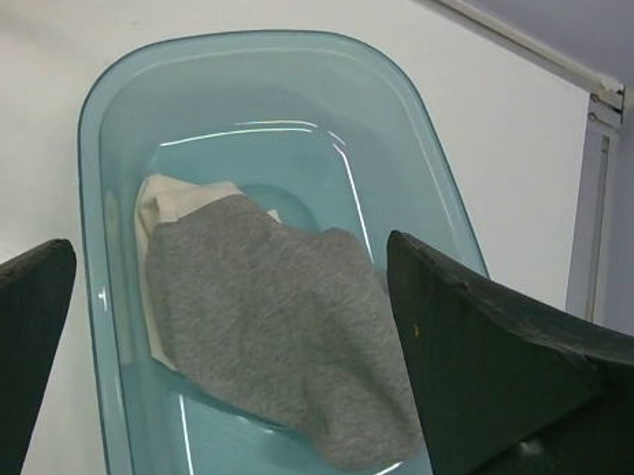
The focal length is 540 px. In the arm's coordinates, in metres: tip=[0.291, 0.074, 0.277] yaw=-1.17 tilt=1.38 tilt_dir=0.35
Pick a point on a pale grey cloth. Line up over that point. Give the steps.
Pale grey cloth: pixel (274, 311)
Spot straight below the gripper: (158, 380)
Error right in the image ≈ 0.066 m
Error up in the image ≈ 0.035 m
Image right, in the arm's axes = (cos(yaw), sin(yaw)) = (cos(-1.17), sin(-1.17)) = (0.390, -0.921)
Image up, in the arm's axes = (-sin(yaw), cos(yaw)) = (0.921, 0.390)
Move = error right * image right + error up * image up = 0.066 * (0.390, -0.921) + 0.035 * (0.921, 0.390) = (0.058, -0.047) m
Target = tip + move = (0.291, 0.074) + (0.058, -0.047) = (0.349, 0.027) m
Length of the move = sqrt(0.058^2 + (-0.047)^2) = 0.075 m
Lined up already (within 0.02 m)? 0.075 >= 0.02, so no
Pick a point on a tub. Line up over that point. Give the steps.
Tub: pixel (310, 119)
Spot straight below the gripper: (158, 380)
Error right in the image ≈ 0.108 m
Error up in the image ≈ 0.202 m
Image right, in the arm's axes = (cos(yaw), sin(yaw)) = (cos(-1.17), sin(-1.17)) = (0.390, -0.921)
Image up, in the arm's axes = (-sin(yaw), cos(yaw)) = (0.921, 0.390)
Move = error right * image right + error up * image up = 0.108 * (0.390, -0.921) + 0.202 * (0.921, 0.390) = (0.228, -0.021) m
Target = tip + move = (0.291, 0.074) + (0.228, -0.021) = (0.519, 0.053) m
Length of the move = sqrt(0.228^2 + (-0.021)^2) = 0.229 m
Lined up already (within 0.02 m)? 0.229 >= 0.02, so no
